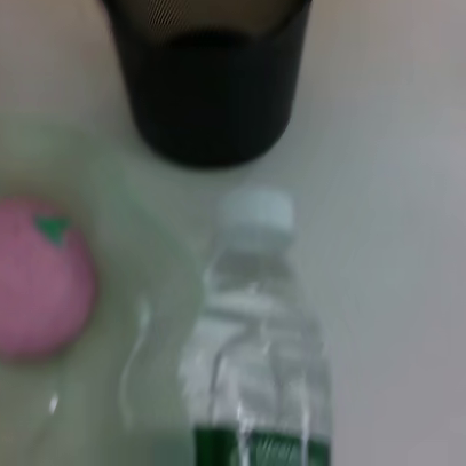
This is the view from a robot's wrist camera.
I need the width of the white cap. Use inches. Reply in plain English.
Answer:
Something like 1.2 inches.
